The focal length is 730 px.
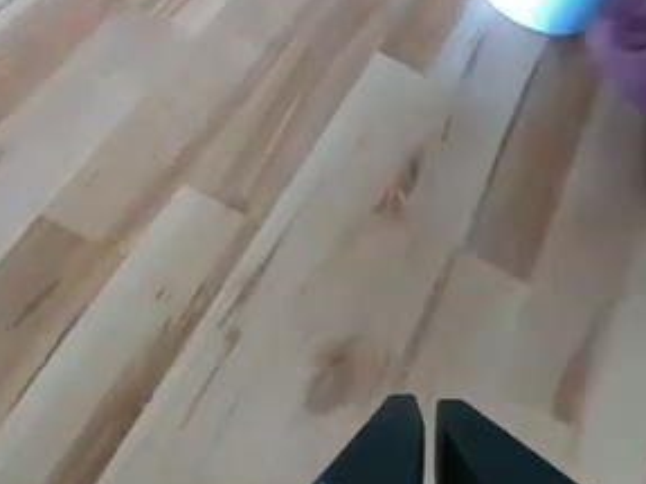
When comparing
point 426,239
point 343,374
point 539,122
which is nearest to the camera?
point 343,374

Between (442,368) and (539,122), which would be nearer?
(442,368)

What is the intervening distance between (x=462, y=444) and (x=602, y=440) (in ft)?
0.92

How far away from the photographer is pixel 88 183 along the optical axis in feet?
1.17

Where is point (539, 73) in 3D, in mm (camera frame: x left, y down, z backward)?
(-135, -105, -456)

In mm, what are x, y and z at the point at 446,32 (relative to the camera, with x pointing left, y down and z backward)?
(-77, -129, -460)

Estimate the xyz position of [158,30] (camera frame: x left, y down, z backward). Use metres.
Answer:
(0.088, -0.114, -0.415)

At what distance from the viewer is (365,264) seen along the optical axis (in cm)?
36.0

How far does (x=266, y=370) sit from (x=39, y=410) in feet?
0.31

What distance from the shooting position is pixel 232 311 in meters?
0.33

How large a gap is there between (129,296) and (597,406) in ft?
0.74

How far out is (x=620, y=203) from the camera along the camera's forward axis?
0.41 m

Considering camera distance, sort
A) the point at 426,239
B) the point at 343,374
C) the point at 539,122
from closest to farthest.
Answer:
the point at 343,374 < the point at 426,239 < the point at 539,122

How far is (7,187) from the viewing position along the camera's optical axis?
1.137 ft

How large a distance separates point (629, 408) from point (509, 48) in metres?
0.24

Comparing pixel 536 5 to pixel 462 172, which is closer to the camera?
pixel 462 172

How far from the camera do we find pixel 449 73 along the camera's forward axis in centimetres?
44.1

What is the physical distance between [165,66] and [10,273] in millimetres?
142

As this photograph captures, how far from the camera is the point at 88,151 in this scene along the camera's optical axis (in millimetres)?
365

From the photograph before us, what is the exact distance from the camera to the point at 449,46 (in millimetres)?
454

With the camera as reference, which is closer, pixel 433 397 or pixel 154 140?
pixel 433 397

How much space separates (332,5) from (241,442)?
0.27 meters

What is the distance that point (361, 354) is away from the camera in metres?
0.33
